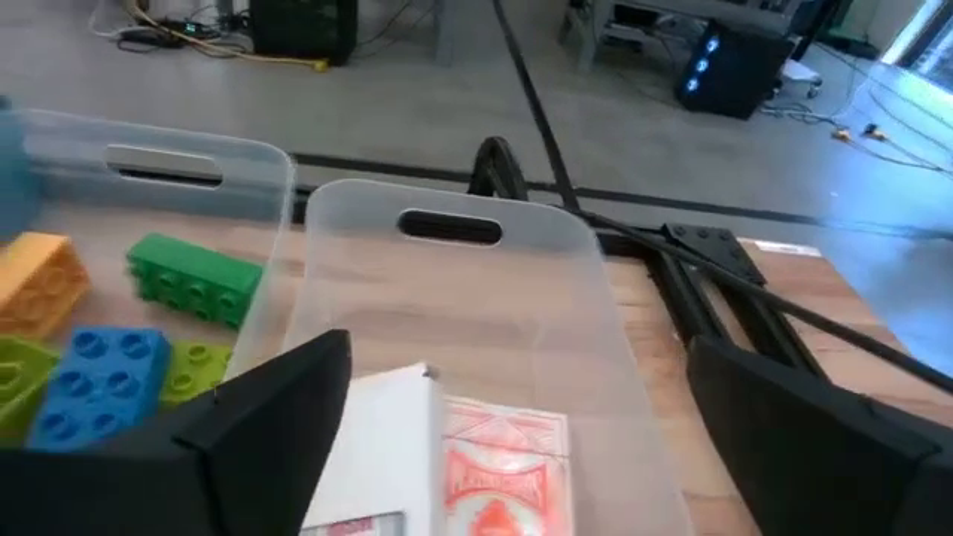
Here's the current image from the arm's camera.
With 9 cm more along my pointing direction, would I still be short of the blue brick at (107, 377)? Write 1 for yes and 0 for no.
0

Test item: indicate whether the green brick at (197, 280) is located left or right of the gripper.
left

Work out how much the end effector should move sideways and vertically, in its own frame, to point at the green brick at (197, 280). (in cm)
left: 15.0; down: 3.3

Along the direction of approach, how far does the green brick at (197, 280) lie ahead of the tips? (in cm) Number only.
12.7

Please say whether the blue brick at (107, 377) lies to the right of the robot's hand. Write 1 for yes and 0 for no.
0

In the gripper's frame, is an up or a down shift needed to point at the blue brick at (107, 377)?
down

